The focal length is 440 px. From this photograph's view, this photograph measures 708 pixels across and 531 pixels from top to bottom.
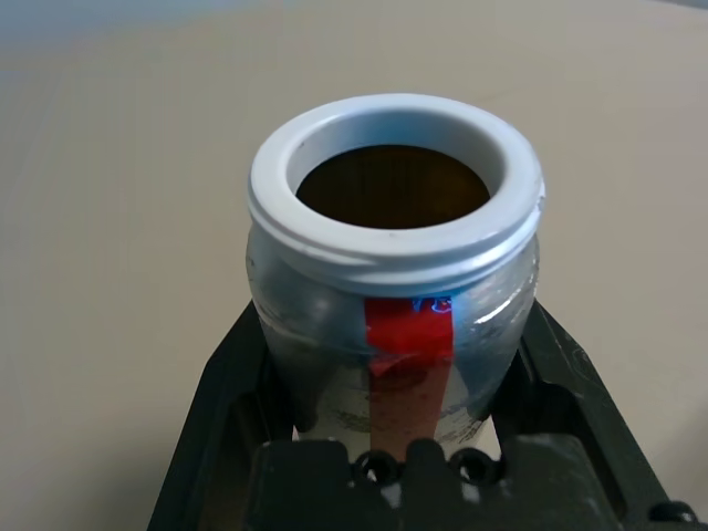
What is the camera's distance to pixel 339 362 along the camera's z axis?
0.070 m

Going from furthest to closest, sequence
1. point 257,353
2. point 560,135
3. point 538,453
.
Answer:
point 560,135
point 257,353
point 538,453

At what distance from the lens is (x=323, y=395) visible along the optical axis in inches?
3.10

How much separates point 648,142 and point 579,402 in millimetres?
280

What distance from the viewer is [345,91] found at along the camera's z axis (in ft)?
1.066

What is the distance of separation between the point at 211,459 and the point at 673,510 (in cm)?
6.6

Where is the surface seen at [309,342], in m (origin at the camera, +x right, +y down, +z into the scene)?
(-0.007, 0.012, 0.071)

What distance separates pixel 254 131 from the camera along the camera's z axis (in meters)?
0.300

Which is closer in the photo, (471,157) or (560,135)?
(471,157)

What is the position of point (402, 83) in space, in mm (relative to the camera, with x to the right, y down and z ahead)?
(36, -138, 328)

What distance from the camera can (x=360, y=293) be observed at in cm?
6.4

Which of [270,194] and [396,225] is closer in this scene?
[270,194]

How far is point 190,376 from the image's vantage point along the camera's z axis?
20.5 centimetres

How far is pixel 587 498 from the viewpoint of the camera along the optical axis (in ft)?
0.181

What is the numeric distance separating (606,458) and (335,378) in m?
0.043

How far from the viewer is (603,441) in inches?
2.68

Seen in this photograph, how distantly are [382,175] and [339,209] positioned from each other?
1.2cm

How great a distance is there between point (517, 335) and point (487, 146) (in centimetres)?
3.4

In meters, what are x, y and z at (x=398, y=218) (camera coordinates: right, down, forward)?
(0.010, -0.011, 0.097)

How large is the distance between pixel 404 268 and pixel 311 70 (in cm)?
32.3

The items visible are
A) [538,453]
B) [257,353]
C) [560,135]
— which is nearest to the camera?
[538,453]

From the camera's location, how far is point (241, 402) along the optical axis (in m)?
0.079

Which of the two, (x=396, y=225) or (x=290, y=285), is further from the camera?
(x=396, y=225)
